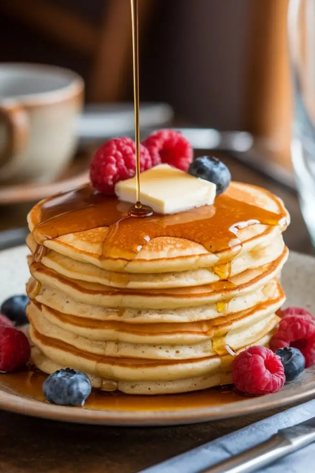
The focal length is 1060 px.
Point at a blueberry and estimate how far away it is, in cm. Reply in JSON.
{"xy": [67, 387], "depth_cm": 36.9}
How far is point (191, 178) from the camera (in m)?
0.418
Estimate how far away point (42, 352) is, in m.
0.406
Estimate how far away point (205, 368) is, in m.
0.386
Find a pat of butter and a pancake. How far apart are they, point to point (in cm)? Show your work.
Pat of butter: pixel (168, 190), depth ≈ 40.4 cm
Pancake: pixel (153, 288), depth ≈ 37.7 cm
Difference in the image plane ≈ 3.7 cm
Depth difference = 40.4 − 37.7 = 2.7 cm
Distance = √(difference in the image plane² + depth difference²) = √(3.7² + 2.7²) = 4.6 cm
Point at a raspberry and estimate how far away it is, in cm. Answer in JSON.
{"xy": [116, 163], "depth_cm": 42.2}
